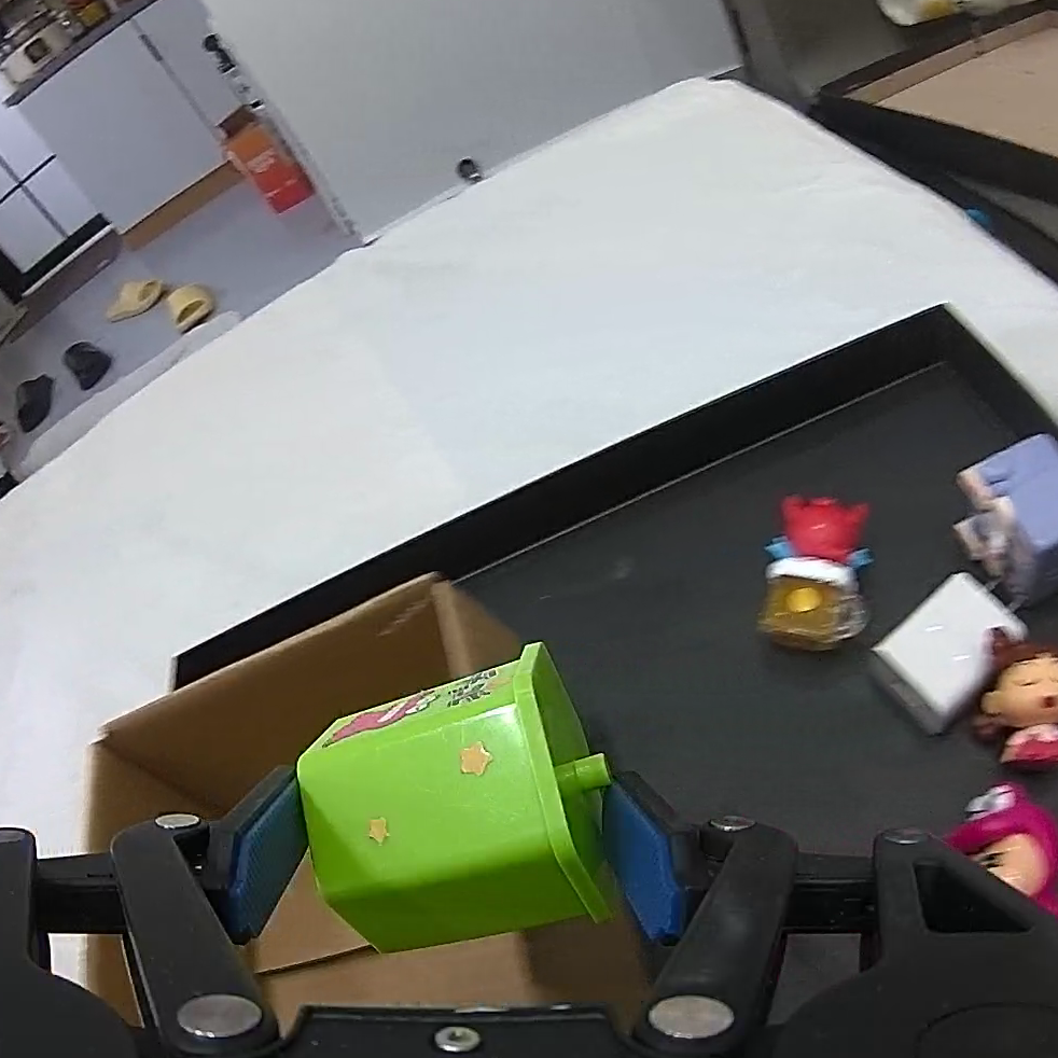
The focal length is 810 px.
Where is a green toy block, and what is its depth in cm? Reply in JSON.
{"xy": [448, 806], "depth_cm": 11.6}
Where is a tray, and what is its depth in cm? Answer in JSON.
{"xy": [628, 558], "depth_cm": 32.3}
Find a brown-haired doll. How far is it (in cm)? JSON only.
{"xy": [1035, 699], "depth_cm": 19.9}
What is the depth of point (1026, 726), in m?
0.20
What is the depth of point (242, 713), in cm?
25.9
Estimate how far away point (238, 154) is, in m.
1.76
